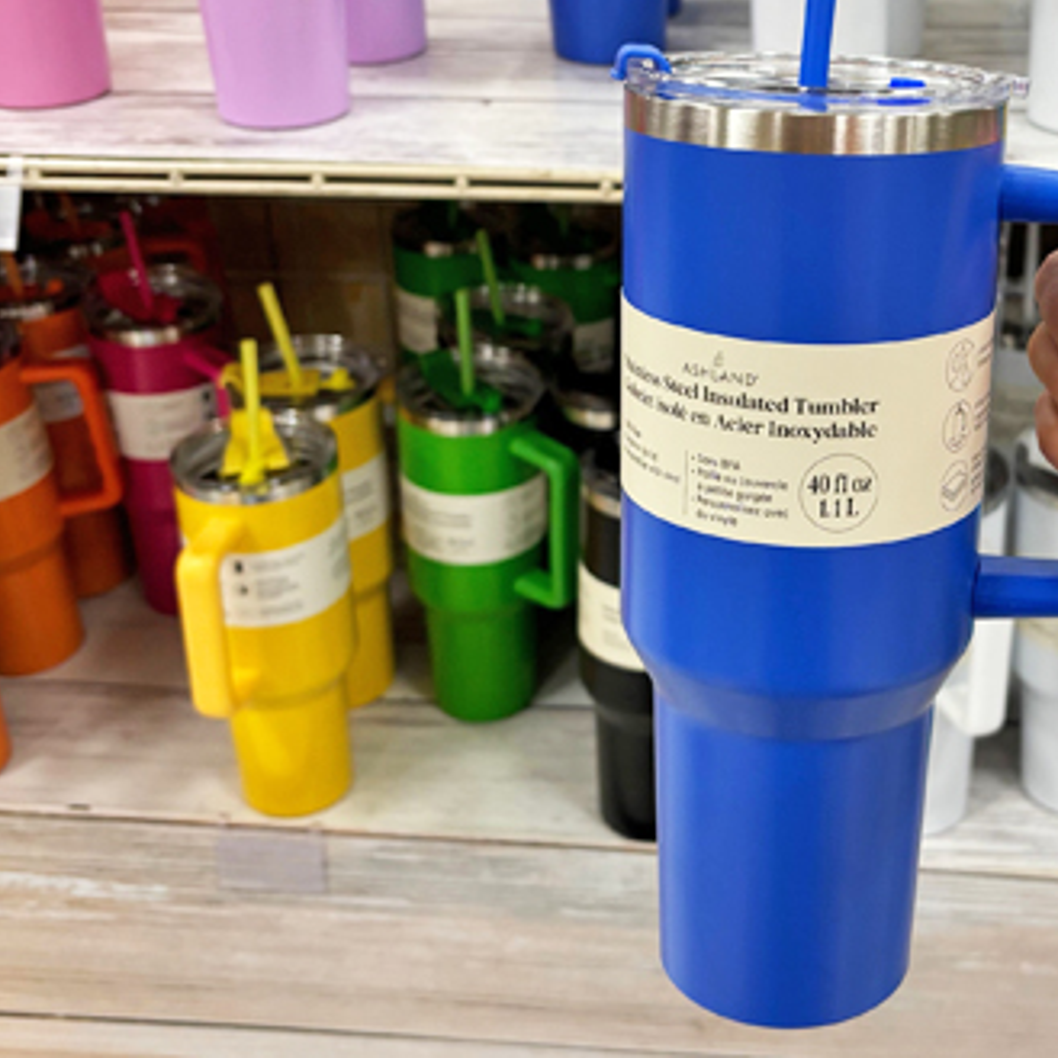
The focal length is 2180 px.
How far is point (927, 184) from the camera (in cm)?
69.4
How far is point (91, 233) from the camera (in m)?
1.327
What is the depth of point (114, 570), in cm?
135.4
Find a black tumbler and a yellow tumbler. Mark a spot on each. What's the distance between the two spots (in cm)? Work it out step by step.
Black tumbler: pixel (612, 654), depth ≈ 112.1 cm
Yellow tumbler: pixel (268, 602), depth ≈ 110.2 cm
Gap in the image plane ≈ 17.5 cm
Depth gap = 112.1 - 110.2 = 1.9 cm
Straight-line distance = √(gap in the image plane² + depth gap²) = √(17.5² + 1.9²) = 17.6 cm
